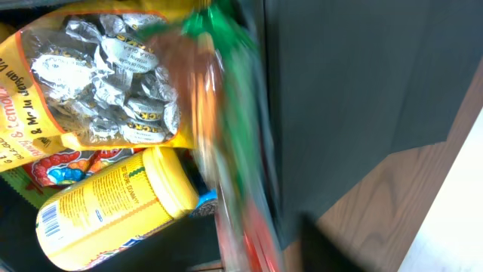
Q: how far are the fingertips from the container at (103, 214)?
The distance from the fingertips to the container at (103, 214) is 9.8 cm.
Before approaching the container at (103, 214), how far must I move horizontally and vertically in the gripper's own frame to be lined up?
The sideways and vertical offset from the gripper's axis to the container at (103, 214) is 8.3 cm to the left and 3.4 cm down.
